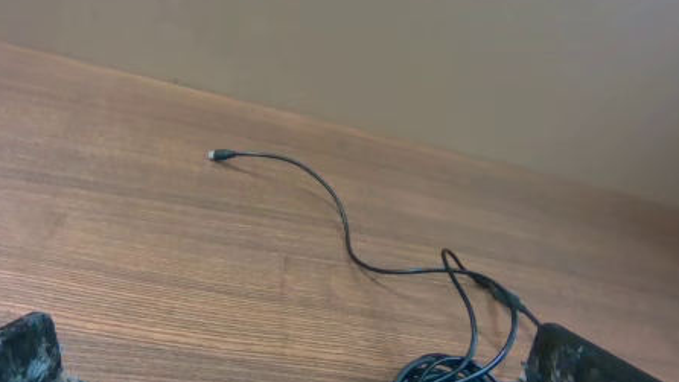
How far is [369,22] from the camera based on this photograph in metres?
0.58

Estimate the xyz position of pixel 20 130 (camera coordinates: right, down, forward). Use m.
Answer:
(-0.276, -0.052, 0.403)

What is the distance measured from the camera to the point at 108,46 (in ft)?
1.80

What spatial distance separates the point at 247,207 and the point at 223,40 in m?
0.24

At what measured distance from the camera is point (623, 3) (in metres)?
0.61

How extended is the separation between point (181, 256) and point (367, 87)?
361mm

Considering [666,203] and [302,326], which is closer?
[302,326]

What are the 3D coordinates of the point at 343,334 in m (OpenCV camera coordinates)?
(0.002, 0.098, 0.344)

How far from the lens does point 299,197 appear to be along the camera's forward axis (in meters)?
0.47

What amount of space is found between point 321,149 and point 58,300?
33.7 cm

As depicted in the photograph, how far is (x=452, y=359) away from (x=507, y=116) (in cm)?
44.8

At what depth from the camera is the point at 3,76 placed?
462mm

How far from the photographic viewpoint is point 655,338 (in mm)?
478

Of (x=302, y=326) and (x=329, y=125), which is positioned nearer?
(x=302, y=326)

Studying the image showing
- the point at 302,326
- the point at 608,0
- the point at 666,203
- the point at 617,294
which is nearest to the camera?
the point at 302,326

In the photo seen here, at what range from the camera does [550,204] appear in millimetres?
656

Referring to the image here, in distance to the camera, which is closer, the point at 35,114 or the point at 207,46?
the point at 35,114

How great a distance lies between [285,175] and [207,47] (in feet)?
0.65

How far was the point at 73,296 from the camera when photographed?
0.29 meters

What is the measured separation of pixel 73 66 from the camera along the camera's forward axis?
0.53m

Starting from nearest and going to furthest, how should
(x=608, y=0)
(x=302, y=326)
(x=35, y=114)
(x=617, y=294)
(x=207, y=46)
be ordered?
1. (x=302, y=326)
2. (x=35, y=114)
3. (x=617, y=294)
4. (x=207, y=46)
5. (x=608, y=0)

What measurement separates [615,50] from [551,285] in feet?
1.13

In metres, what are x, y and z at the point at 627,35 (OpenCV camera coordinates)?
(0.360, -0.195, 0.636)
